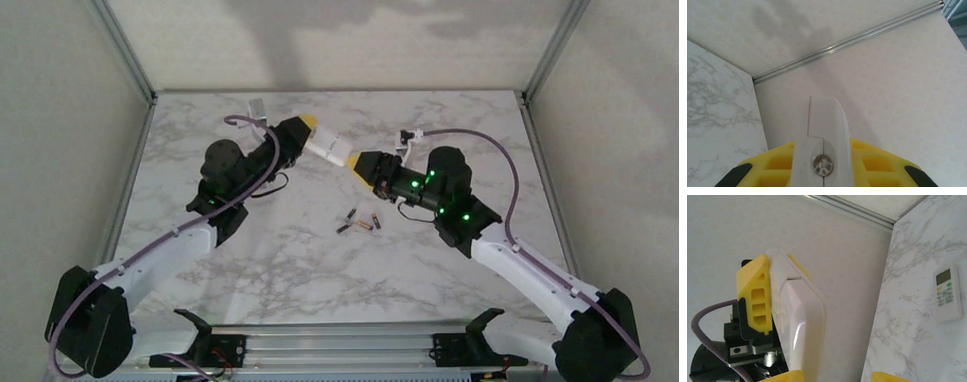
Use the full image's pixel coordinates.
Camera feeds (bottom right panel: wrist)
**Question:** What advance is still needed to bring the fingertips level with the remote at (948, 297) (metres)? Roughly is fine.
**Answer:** 0.29 metres more.

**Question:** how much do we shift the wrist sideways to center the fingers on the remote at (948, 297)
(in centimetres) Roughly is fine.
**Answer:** Best guess: 23 centimetres to the right.

